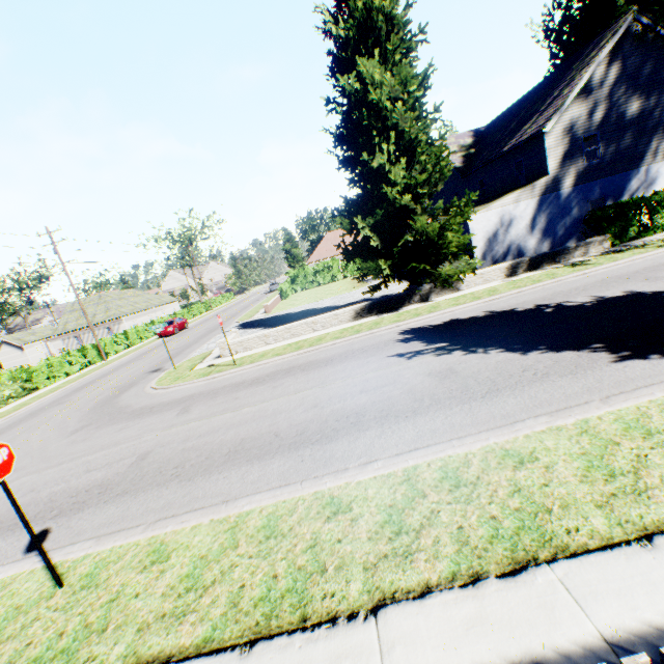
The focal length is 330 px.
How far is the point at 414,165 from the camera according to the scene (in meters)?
15.1

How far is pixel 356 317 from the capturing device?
55.0 feet

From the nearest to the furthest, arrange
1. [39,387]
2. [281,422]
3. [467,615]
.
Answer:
1. [467,615]
2. [281,422]
3. [39,387]

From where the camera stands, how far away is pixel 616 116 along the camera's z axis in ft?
61.0

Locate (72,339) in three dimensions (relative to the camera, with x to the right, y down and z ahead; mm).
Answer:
(-39752, 1190, 50781)

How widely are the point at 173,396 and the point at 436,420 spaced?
10477mm

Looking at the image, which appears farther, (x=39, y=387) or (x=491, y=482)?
(x=39, y=387)

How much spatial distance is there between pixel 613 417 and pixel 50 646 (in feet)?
26.0

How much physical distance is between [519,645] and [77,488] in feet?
29.8

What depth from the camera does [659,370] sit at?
235 inches

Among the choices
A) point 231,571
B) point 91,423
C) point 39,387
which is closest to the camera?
point 231,571

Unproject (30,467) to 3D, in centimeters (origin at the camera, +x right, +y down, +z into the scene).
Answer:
(-892, 400, 982)

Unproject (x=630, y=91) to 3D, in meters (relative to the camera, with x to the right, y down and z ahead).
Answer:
(16.48, -13.27, 18.34)

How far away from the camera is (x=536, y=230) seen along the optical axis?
19.7 metres

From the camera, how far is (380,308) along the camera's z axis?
16719 millimetres

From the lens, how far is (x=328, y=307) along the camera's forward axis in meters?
24.5

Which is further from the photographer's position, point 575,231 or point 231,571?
point 575,231

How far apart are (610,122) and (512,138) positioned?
5.16 metres

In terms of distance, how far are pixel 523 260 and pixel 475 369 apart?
11345mm

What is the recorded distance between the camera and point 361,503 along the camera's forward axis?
15.4ft

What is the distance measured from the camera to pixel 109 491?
7215mm

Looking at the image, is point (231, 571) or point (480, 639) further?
point (231, 571)

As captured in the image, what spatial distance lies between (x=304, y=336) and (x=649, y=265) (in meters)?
14.1
